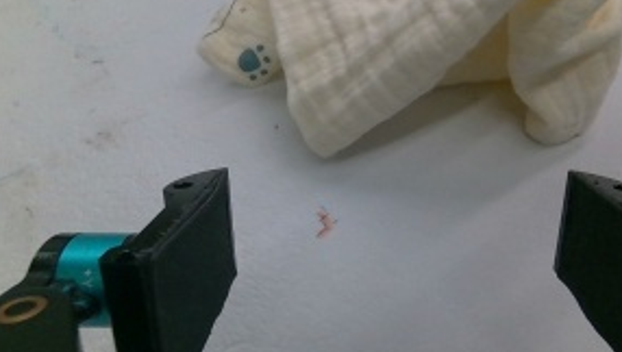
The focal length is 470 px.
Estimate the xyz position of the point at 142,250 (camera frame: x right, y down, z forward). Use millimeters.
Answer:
(-24, 11, 71)

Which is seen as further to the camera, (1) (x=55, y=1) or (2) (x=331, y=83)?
(1) (x=55, y=1)

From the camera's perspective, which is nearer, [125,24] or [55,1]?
[125,24]

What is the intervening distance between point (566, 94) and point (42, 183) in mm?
211

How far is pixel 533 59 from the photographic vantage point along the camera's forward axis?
0.540 ft

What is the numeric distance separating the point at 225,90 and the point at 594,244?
177mm

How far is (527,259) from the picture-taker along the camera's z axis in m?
0.159

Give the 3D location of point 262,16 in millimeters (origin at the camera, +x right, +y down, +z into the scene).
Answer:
(-22, -72, 216)

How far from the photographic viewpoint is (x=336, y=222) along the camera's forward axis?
0.573 ft

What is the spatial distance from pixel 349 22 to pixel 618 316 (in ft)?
0.460

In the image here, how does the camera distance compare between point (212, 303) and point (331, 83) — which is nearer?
point (212, 303)

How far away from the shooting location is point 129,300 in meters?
0.070

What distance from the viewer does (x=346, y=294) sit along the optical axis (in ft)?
0.516

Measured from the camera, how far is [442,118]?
20.2cm

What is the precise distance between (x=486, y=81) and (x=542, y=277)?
0.324 ft

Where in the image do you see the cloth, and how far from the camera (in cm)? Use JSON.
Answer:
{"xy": [433, 22], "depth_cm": 14.9}

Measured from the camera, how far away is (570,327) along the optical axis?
143 millimetres

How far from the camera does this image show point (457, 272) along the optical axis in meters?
0.158
